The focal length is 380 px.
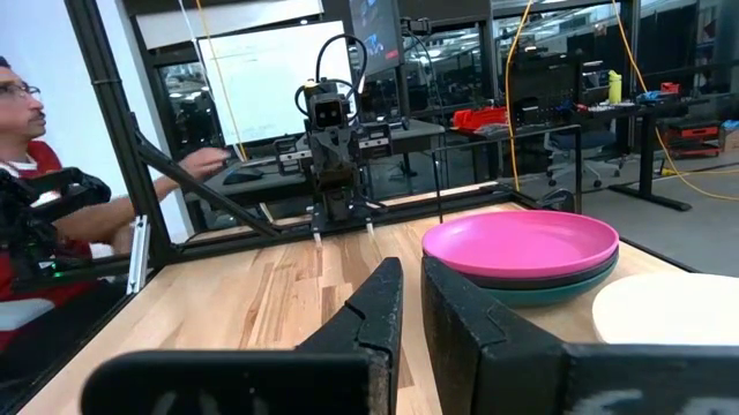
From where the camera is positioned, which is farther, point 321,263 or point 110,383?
point 321,263

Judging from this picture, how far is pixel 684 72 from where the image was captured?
383.3cm

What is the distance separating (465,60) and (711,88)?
273.5 cm

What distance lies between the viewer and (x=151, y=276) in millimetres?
692

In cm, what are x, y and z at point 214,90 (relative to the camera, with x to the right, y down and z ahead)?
(-133.0, -96.2, 303.6)

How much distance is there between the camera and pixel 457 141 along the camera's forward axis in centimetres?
293.3

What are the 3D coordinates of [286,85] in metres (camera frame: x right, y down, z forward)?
(-0.748, -1.018, 3.099)

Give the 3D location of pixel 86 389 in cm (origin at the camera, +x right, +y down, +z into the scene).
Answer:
(-2.8, 1.7, 3.5)

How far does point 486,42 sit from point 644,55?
167.8 cm

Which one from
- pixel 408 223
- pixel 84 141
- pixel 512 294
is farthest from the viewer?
pixel 84 141

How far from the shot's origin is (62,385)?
415mm

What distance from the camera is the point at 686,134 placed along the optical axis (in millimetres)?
3887

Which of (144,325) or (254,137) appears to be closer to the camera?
(144,325)

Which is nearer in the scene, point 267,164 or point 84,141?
point 267,164

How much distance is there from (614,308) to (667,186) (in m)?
3.822

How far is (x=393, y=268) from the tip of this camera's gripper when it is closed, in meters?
0.016

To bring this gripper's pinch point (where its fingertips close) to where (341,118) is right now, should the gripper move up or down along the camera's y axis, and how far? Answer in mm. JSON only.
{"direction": "up", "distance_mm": 165}

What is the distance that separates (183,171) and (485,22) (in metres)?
3.526

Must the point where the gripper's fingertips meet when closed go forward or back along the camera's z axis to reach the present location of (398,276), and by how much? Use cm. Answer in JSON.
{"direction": "back", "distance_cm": 1.9}

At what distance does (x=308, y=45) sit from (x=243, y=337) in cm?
302.4

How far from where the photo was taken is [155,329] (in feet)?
1.654

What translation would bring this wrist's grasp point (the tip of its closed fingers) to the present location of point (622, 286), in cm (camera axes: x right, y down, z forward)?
(17.9, 4.2, 17.6)

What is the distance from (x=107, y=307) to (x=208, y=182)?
26.39 inches

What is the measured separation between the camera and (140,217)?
2.290 ft

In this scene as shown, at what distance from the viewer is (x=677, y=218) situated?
2.593 metres

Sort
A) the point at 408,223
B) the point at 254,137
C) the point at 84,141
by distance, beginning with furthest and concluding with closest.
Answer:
the point at 254,137 → the point at 84,141 → the point at 408,223

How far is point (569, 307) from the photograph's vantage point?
358 millimetres
